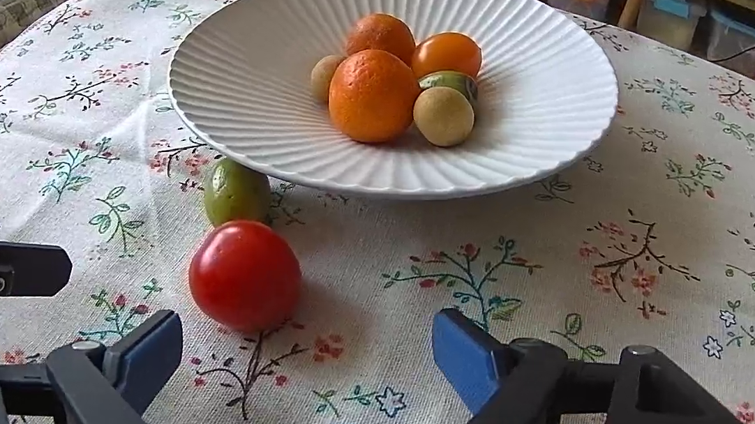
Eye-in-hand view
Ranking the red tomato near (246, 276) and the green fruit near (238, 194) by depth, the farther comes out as the green fruit.
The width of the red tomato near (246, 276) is 0.037 m.
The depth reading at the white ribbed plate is 0.250 m.
